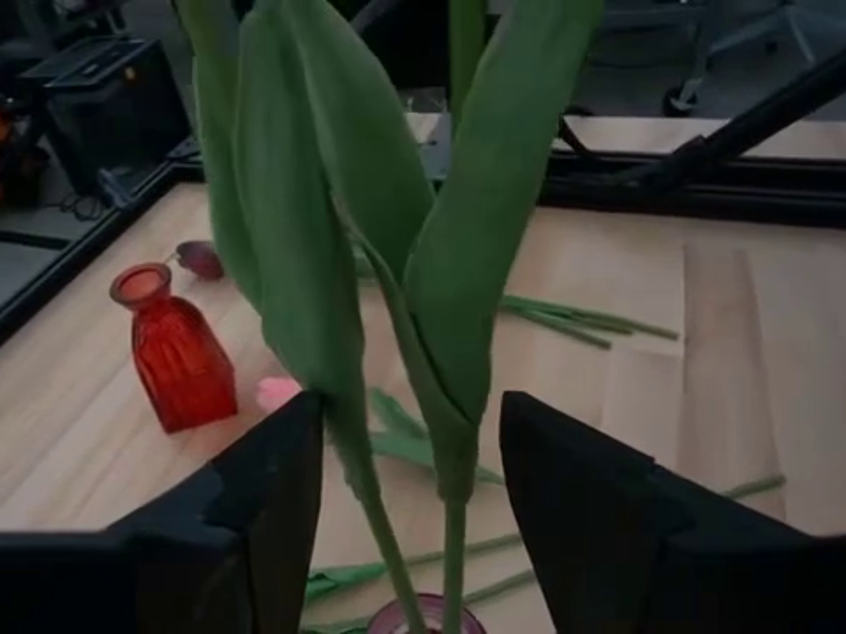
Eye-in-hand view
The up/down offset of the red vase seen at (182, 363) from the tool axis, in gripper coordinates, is 0.095 m down.
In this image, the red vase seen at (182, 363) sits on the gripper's left.
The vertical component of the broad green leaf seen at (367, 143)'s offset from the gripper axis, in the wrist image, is 0.051 m up.
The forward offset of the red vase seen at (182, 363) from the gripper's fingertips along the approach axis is 0.238 m.
